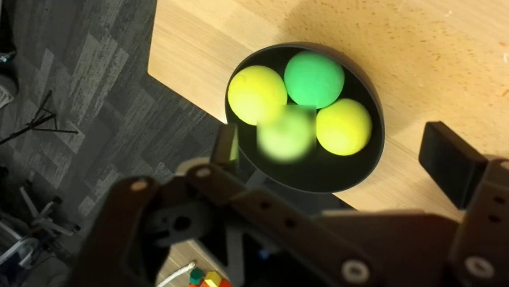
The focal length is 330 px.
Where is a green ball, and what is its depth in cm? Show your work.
Pixel: (314, 73)
Edges: (284, 73), (342, 86)
Apparent size = √((342 - 284)² + (86 - 73)²) = 59 px
Real size ≈ 5.8 cm
Depth = focal length · real size / apparent size = 330 · 5.8 / 59 = 32.4 cm
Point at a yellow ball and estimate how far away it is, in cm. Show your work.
Pixel: (343, 120)
Edges: (344, 98), (344, 155)
Apparent size = 155 - 98 = 57 px
Real size ≈ 5.8 cm
Depth = focal length · real size / apparent size = 330 · 5.8 / 57 = 33.6 cm
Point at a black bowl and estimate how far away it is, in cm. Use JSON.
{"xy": [326, 172], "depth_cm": 37.7}
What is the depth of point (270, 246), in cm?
8.3
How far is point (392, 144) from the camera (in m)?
0.37
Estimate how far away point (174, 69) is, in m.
0.45
